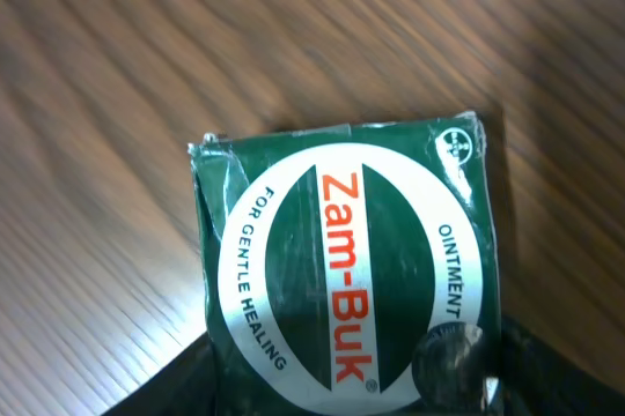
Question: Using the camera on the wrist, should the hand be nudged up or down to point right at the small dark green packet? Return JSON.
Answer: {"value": "up"}

